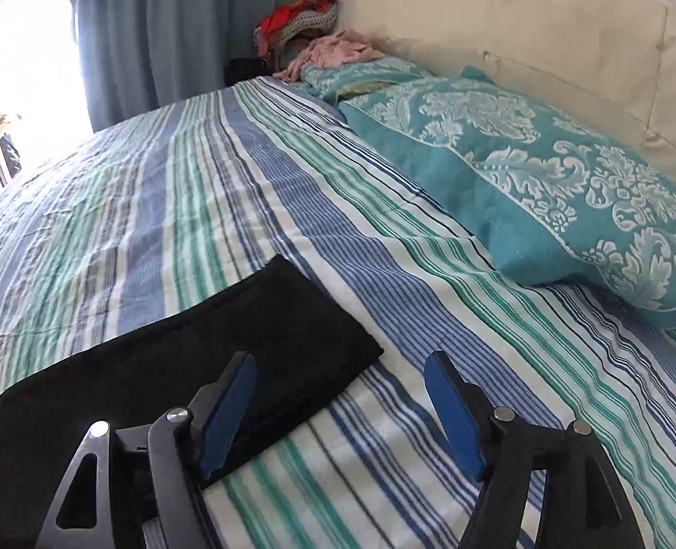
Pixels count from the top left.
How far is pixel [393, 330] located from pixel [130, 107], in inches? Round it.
87
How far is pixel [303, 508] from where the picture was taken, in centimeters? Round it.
12
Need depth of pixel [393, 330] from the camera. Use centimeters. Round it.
20
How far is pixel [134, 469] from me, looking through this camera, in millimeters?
55
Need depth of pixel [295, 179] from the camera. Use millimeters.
370
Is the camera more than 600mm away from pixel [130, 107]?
yes
